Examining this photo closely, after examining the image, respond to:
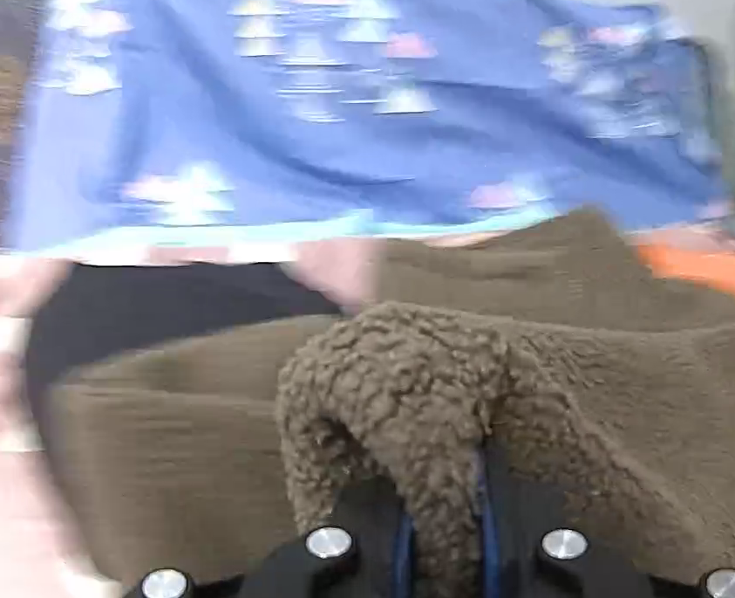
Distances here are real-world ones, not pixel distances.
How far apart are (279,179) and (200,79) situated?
0.762ft

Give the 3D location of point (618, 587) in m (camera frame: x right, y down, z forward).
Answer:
(0.032, 0.039, 0.059)

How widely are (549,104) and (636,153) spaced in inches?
8.93

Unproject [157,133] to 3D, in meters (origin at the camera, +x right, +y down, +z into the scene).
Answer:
(-0.363, -0.278, 0.844)

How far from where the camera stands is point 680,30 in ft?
3.322

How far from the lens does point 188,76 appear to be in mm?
854

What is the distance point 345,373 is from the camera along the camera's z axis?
10.4 centimetres

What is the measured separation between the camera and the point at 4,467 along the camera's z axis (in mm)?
328

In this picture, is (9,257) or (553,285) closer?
(553,285)

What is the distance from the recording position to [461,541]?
8.5cm

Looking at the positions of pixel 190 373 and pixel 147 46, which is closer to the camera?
pixel 190 373

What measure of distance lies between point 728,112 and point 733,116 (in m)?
0.047

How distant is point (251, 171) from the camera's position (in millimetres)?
884

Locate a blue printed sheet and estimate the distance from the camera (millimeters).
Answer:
(357,115), 917 millimeters

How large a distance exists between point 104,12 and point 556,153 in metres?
0.915

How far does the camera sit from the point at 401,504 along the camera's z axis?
0.287ft

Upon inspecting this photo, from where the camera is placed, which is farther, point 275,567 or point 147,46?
point 147,46

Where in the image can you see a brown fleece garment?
(662, 412)

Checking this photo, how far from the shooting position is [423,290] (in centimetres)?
33.4
